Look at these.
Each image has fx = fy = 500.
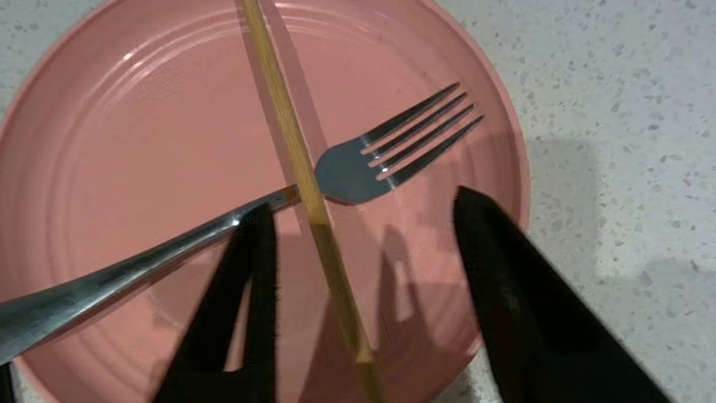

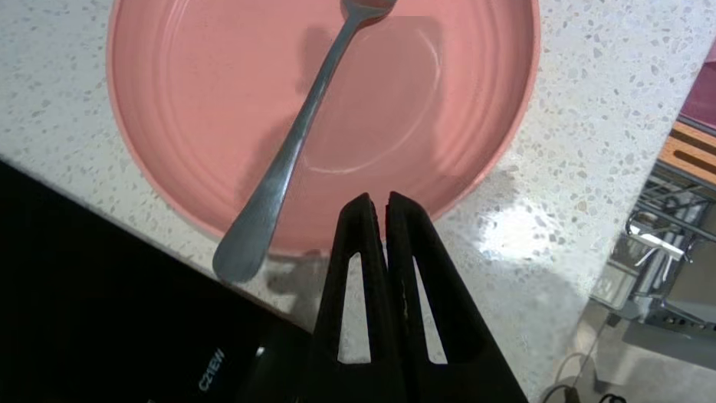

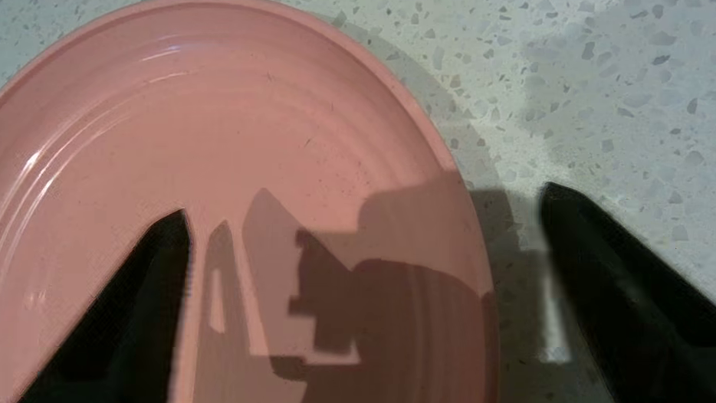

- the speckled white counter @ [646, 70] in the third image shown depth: 0.131 m
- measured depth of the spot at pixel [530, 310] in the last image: 0.124 m
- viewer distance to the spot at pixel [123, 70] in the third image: 0.167 m
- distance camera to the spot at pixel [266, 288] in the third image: 0.141 m
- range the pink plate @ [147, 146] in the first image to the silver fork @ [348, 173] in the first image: 0.084 m
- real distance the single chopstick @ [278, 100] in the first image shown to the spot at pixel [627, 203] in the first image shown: 0.144 m
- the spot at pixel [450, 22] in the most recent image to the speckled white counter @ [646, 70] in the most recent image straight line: 0.053 m
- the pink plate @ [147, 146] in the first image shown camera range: 0.203 m
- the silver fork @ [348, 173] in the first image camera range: 0.198 m
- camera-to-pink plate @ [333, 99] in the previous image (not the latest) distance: 0.239 m
